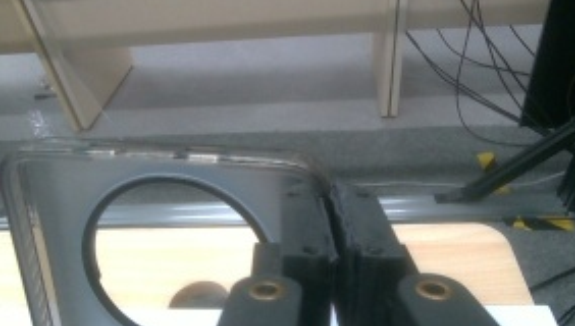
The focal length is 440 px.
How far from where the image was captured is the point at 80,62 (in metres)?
1.678

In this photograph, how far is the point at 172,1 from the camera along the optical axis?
1445 mm

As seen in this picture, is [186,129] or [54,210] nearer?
[54,210]

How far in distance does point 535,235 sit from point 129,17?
138.6 centimetres

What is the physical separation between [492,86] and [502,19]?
420mm

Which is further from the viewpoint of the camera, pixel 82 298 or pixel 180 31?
pixel 180 31

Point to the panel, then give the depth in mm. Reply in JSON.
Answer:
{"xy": [56, 239], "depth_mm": 143}

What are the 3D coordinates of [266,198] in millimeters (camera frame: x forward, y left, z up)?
(130, 6, -11)

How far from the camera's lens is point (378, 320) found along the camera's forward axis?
0.078 metres

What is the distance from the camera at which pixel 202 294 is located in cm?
33.6

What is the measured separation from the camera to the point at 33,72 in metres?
2.188

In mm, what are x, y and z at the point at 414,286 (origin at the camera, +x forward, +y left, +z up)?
(71, -21, -20)

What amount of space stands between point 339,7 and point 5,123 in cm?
144.5

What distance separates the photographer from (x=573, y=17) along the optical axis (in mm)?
1066

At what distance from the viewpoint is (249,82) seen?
6.419ft

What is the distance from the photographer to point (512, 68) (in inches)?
68.01

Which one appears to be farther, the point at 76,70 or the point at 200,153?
the point at 76,70

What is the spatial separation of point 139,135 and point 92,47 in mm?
343
